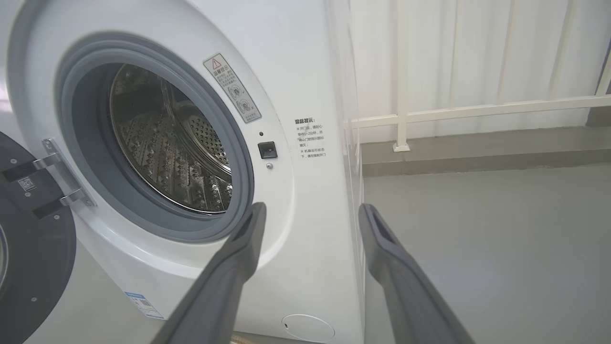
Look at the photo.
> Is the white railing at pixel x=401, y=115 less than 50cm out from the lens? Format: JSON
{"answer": false}
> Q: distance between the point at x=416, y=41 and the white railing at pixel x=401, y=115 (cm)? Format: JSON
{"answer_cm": 28.2}
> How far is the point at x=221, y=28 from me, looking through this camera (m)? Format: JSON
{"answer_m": 0.221}
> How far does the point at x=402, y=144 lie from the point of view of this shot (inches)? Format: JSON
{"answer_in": 42.5}
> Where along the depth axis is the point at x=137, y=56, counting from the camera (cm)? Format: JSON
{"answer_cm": 26.5}
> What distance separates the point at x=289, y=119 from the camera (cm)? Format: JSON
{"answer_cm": 25.3}
